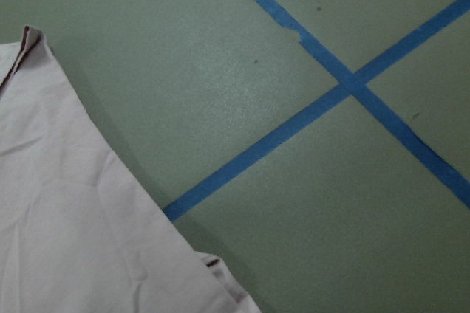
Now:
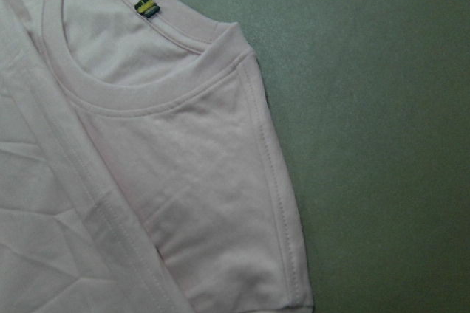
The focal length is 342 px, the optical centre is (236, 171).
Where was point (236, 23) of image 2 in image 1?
out of view
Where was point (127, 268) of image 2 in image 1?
out of view
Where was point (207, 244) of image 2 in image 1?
out of view
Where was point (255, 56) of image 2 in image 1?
out of view
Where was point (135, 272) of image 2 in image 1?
out of view
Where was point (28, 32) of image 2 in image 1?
out of view
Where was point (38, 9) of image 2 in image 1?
out of view
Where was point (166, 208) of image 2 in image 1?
out of view
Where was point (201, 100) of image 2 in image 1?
out of view
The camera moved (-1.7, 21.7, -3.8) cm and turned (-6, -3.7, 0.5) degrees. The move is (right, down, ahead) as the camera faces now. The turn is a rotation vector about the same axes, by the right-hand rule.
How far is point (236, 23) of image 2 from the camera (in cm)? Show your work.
In image 1: out of view, so can't triangulate
Estimated depth ≈ 20.1 cm
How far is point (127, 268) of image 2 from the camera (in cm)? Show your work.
In image 1: out of view, so can't triangulate
Estimated depth ≈ 17.8 cm
